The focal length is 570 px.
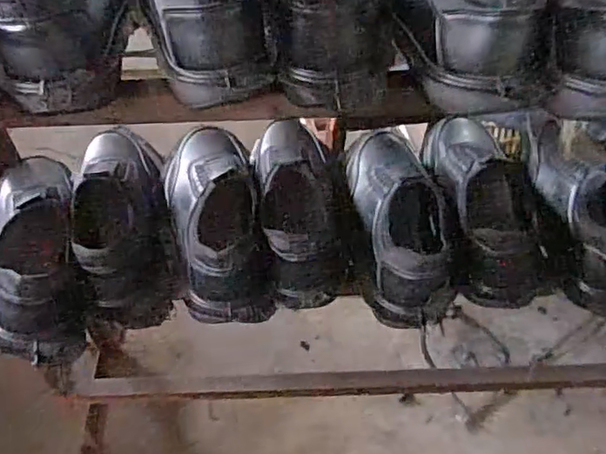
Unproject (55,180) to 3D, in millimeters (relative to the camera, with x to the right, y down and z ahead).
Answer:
(-316, -59, 728)

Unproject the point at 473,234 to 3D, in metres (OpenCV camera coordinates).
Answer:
(0.184, 0.008, 0.619)

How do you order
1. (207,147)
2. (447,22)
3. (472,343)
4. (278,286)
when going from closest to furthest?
(447,22), (278,286), (207,147), (472,343)

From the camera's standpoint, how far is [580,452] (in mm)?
1154

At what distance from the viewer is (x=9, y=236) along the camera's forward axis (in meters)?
0.592

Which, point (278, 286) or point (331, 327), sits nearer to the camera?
point (278, 286)

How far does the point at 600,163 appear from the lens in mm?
654

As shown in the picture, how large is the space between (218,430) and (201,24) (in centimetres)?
96.8

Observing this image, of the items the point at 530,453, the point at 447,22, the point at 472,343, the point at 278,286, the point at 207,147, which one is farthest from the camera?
the point at 472,343

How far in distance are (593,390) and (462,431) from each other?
0.933 ft

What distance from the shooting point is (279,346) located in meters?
1.320

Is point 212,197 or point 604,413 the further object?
point 604,413

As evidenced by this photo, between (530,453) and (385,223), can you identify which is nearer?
(385,223)

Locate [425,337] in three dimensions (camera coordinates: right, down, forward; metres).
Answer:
(0.279, 0.251, 1.304)

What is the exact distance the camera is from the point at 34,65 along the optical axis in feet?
1.342

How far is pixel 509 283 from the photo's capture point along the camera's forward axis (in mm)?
625

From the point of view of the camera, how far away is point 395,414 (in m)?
1.191

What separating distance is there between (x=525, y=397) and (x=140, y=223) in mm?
929

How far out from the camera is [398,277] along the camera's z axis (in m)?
0.582

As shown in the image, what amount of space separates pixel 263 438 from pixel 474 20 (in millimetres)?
1005

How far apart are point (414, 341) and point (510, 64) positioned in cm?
97.1

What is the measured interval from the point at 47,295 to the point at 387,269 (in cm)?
34.4

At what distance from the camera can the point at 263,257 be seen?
0.605 meters
